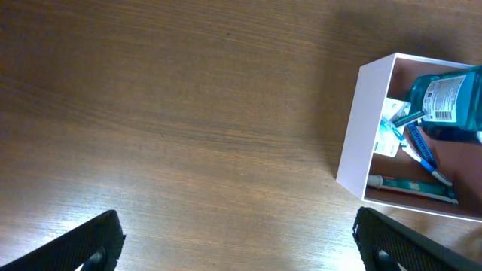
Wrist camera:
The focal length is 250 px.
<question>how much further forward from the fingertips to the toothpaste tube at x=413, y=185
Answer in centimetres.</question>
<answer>About 24.6 centimetres.</answer>
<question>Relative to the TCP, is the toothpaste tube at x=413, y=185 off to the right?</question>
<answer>Yes.</answer>
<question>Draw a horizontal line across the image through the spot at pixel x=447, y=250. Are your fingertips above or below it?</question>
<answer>Above.</answer>
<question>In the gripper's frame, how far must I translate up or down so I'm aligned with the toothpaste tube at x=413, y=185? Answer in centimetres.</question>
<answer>Down: 17.1 centimetres.</answer>
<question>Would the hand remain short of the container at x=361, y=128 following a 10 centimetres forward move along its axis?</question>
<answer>Yes.</answer>
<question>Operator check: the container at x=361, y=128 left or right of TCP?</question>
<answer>Right.</answer>
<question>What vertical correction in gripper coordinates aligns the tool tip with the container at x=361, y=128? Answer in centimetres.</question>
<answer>Down: 7.0 centimetres.</answer>
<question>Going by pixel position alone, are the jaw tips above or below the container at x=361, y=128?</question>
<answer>Below.</answer>
